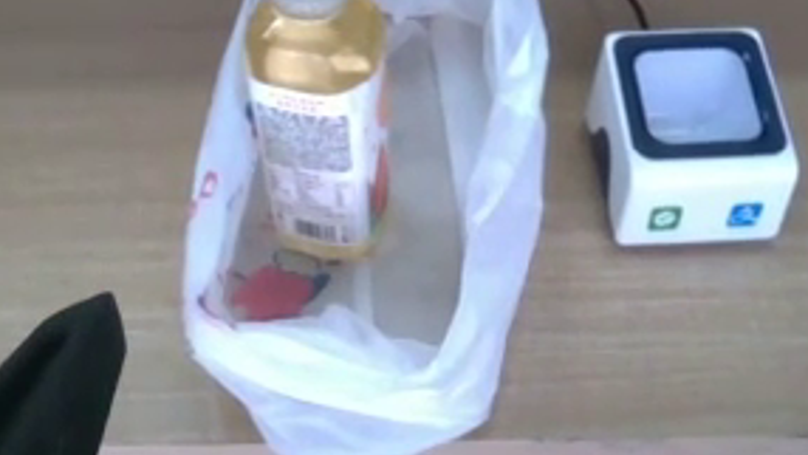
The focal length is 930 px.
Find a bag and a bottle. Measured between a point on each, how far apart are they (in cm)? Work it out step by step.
Bag: at (351, 346), depth ≈ 37.4 cm
Bottle: at (315, 26), depth ≈ 38.9 cm
Offset across the image ≈ 13.5 cm
Depth offset = 38.9 − 37.4 = 1.5 cm
Distance = √(offset across the image² + depth offset²) = √(13.5² + 1.5²) = 13.6 cm
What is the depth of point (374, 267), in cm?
49.9
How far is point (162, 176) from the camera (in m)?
0.544
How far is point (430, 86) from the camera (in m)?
0.569
